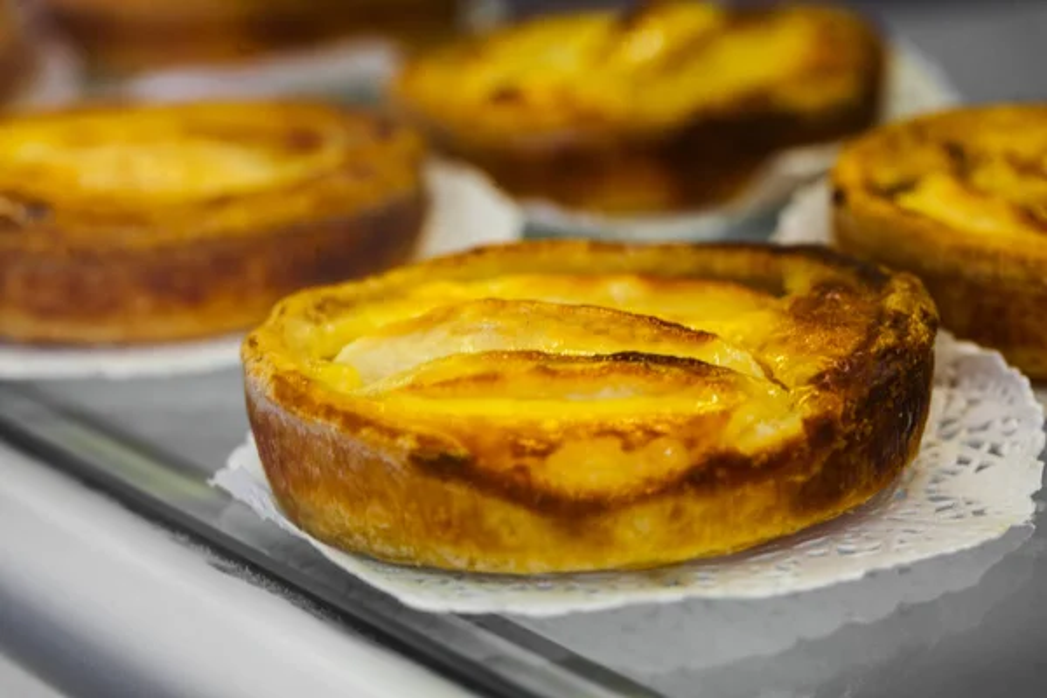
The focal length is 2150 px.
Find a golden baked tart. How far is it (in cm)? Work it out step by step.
Pixel: (588, 403)
Endpoints: (253, 424), (929, 377)
Apparent size = √((929 - 253)² + (424 - 377)²) = 678 px
True size ≈ 11.2 cm
Distance from the camera = focal length · true size / apparent size = 2150 · 11.2 / 678 = 35.5 cm
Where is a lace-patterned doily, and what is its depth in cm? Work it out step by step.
Pixel: (871, 538)
Endpoints: (264, 517), (1039, 468)
Apparent size = √((1039 - 264)² + (517 - 468)²) = 777 px
True size ≈ 12.9 cm
Distance from the camera = focal length · true size / apparent size = 2150 · 12.9 / 777 = 35.7 cm
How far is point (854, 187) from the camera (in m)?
0.445
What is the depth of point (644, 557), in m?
0.346
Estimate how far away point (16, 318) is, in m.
0.472
